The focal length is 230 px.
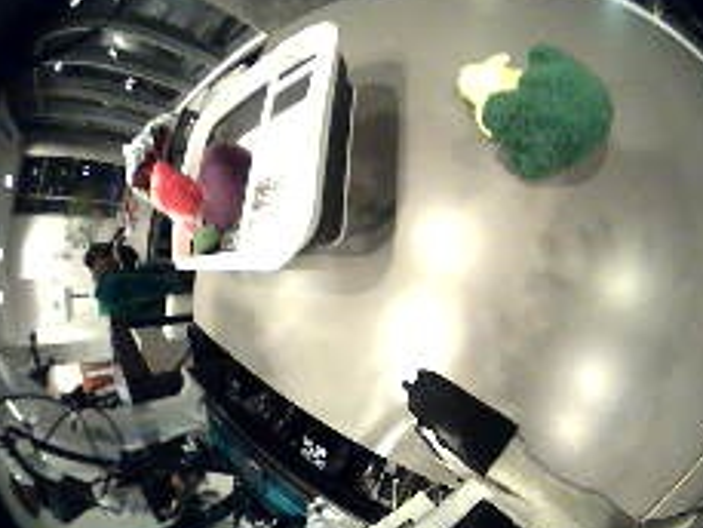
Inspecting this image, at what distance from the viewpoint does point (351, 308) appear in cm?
30.5

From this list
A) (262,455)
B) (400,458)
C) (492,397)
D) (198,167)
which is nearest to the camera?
(492,397)

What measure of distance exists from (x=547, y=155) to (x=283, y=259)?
248mm

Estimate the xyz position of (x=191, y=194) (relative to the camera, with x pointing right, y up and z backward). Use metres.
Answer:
(-0.266, 0.120, -0.341)

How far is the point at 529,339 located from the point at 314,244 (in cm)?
24.3

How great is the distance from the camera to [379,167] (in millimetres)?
301

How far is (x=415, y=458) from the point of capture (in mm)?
230

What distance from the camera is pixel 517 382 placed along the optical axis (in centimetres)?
18.5

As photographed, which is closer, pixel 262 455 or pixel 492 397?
pixel 492 397

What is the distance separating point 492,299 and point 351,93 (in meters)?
0.325

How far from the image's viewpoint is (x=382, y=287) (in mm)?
283

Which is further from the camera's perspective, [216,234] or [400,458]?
[216,234]

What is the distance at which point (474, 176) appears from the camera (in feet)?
0.768

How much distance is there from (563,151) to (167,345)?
3.685 meters

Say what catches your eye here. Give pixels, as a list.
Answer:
- white open container (308, 78)

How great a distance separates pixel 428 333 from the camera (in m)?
0.246

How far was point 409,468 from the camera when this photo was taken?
231 millimetres

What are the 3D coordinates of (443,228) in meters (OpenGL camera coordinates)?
(0.103, 0.042, -0.249)
